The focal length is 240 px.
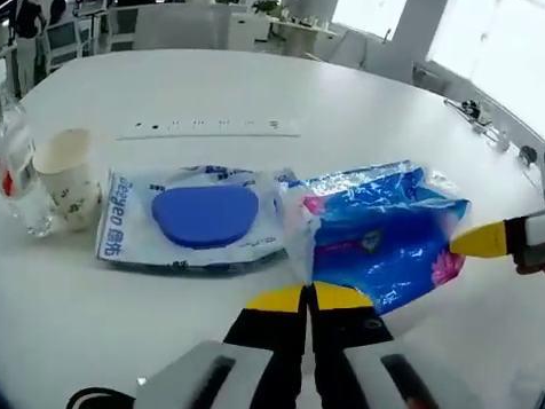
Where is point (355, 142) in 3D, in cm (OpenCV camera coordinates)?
(14.8, -11.1, 40.7)

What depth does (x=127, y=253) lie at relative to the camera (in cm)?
18.1

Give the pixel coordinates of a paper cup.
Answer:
(70, 175)

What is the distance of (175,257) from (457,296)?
0.299m

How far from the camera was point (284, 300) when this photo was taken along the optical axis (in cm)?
9.9

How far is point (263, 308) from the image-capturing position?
0.094 metres

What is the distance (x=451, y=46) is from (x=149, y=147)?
109.35 inches

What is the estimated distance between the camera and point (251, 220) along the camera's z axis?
0.235 m

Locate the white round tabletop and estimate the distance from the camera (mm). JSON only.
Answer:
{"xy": [221, 94], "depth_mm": 452}

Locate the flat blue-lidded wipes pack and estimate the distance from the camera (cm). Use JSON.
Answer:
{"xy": [196, 229], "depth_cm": 21.4}

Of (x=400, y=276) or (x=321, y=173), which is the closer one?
(x=400, y=276)

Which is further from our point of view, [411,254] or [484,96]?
[484,96]

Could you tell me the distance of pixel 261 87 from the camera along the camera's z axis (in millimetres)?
514

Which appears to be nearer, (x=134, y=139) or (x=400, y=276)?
(x=400, y=276)

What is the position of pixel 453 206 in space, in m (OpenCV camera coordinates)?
(0.133, 0.005, 0.143)

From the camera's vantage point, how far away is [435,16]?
5.066ft

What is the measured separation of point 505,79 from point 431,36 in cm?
99.8

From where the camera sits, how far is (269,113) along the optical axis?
423 mm

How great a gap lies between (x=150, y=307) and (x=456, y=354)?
285 mm

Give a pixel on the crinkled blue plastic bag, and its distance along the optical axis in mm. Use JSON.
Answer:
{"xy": [385, 237], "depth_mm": 129}

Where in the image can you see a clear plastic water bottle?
(17, 166)

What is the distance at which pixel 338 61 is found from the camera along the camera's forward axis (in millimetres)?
1541
